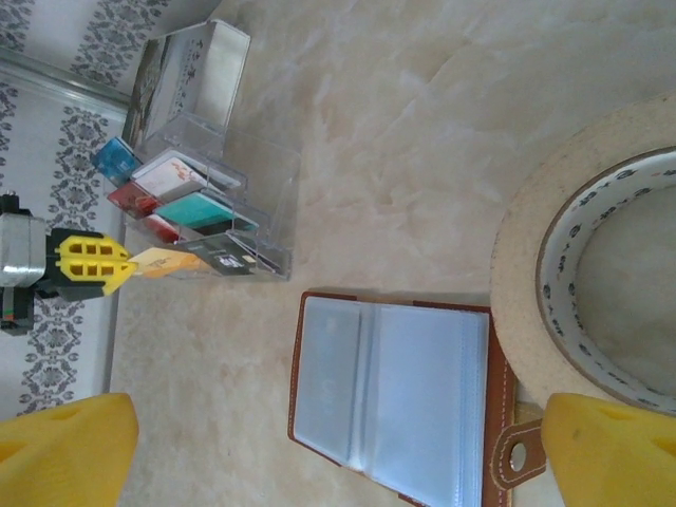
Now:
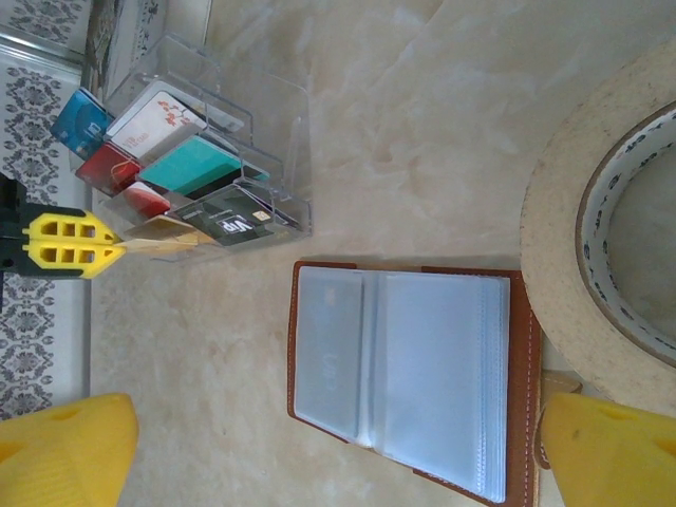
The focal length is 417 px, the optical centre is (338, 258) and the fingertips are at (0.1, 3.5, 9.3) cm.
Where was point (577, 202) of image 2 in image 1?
[537, 247]
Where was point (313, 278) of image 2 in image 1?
[317, 308]
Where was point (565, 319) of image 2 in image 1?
[526, 351]
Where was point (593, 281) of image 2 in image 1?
[550, 318]
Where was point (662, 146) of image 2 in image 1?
[618, 201]
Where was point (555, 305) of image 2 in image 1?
[517, 339]
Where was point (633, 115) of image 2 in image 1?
[582, 175]
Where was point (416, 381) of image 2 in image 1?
[404, 408]
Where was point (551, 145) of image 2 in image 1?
[517, 197]
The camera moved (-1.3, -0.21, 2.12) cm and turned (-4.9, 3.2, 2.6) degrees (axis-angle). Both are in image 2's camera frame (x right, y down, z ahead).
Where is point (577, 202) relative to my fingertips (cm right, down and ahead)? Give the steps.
In image 1: (537, 247)
Lens distortion: small
Corrected for the turn = (537, 247) rotated by (4.9, -3.2, -2.6) degrees = (509, 203)
Parallax in x = 509 - 577 = -68 px
Pixels from centre = 509 - 338 = 171 px
Depth = (focal length × move right - pixels from centre × move ahead) / parallax = (417 × (-1.3) - 171 × 2.12) / (-68) = (-542.1 - 362.52) / (-68) = -904.62 / (-68) = 13.3 cm
Right of the camera = (x - centre x) × depth / focal length = (577 - 338) × 13.3 / 417 = 7.6 cm
Down from the camera = (y - centre y) × depth / focal length = (202 - 258) × 13.3 / 417 = -1.8 cm
From the fingertips = (right, down, depth) - fingertips = (7.6, -1.8, 13.3) - (0.1, 3.5, 9.3) = (7.5, -5.3, 4.0) cm
Between the fingers? no
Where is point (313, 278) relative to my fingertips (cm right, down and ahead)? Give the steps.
In image 1: (317, 308)
Lens distortion: small
Corrected for the turn = (317, 308) rotated by (4.9, -3.2, -2.6) degrees = (295, 274)
Parallax in x = 295 - 313 = -18 px
Pixels from centre = 295 - 338 = -43 px
Depth = (focal length × move right - pixels from centre × move ahead) / parallax = (417 × (-1.3) - (-43) × 2.12) / (-18) = (-542.1 - (-91.16)) / (-18) = -450.94 / (-18) = 25.1 cm
Right of the camera = (x - centre x) × depth / focal length = (313 - 338) × 25.1 / 417 = -1.5 cm
Down from the camera = (y - centre y) × depth / focal length = (278 - 258) × 25.1 / 417 = 1.2 cm
From the fingertips = (right, down, depth) - fingertips = (-1.5, 1.2, 25.1) - (0.1, 3.5, 9.3) = (-1.6, -2.3, 15.8) cm
Between the fingers? no
